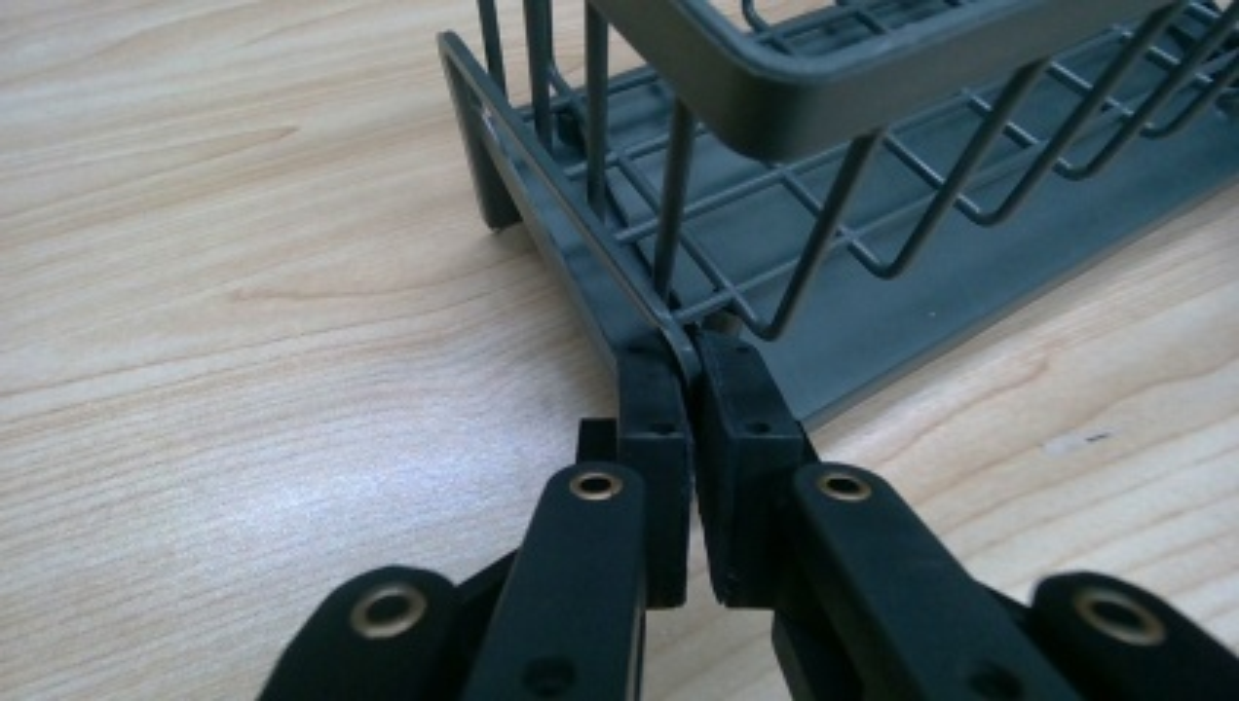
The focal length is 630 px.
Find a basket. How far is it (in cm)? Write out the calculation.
Location: (740, 211)
Opposite edges: (483, 211), (1176, 211)
Apparent size = 1176 − 483 = 693 px
Physical size ≈ 19.5 cm
Distance = focal length × physical size / apparent size = 630 × 19.5 / 693 = 17.7 cm
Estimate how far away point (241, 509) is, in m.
0.134
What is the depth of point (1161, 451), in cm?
15.3
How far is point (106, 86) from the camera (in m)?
0.195
